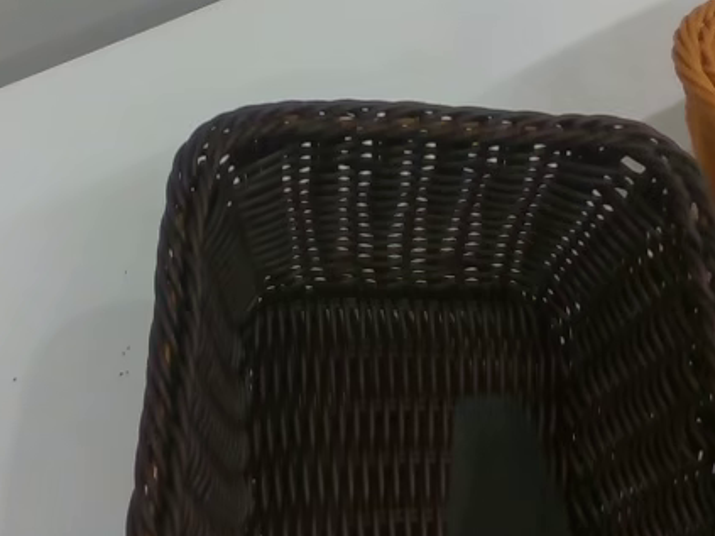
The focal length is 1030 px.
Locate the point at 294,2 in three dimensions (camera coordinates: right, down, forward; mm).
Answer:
(-36, -152, 586)

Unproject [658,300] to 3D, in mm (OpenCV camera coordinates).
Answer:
(114, 12, 403)

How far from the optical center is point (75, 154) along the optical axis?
51.9 cm

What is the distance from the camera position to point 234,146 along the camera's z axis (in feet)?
1.294

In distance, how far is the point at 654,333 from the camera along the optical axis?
40.0 cm

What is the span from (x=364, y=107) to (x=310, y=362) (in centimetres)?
11.5

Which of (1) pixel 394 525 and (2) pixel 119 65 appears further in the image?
(2) pixel 119 65

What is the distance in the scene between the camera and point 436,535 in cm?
41.0

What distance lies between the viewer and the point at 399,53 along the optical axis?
1.860 feet

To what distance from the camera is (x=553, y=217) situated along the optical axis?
43.9 centimetres

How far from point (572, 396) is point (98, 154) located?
0.259m

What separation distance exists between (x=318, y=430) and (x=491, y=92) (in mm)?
221

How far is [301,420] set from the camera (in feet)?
1.422

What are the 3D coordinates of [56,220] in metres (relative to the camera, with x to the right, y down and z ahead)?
(-0.146, -0.023, 0.496)

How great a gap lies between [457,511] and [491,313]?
371 mm

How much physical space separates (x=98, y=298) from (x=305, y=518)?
0.144 m

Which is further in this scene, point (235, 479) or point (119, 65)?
point (119, 65)

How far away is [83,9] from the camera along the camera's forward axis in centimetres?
61.1

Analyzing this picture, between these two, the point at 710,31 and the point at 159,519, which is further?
the point at 710,31

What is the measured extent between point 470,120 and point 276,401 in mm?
142

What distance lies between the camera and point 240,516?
0.409 metres
